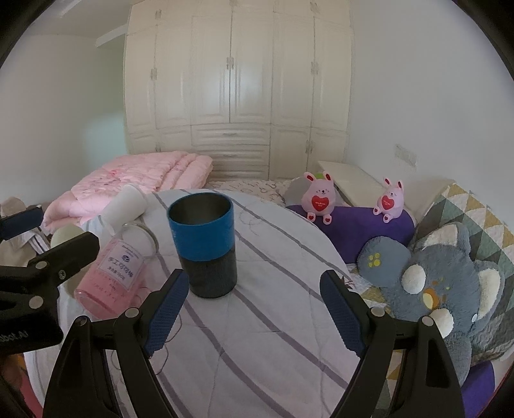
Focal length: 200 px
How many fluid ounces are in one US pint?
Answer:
16 US fluid ounces
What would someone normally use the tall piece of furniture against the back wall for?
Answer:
A wardrobe is normally used for storing clothes and other belongings.
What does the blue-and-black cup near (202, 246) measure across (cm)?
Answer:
About 5.9 centimeters
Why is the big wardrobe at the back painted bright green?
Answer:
It isn't green; the wardrobe at the back is cream or off-white.
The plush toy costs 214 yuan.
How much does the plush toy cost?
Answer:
The plush toy costs 214 yuan.
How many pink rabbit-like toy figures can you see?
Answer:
There are two pink rabbit-like figures.
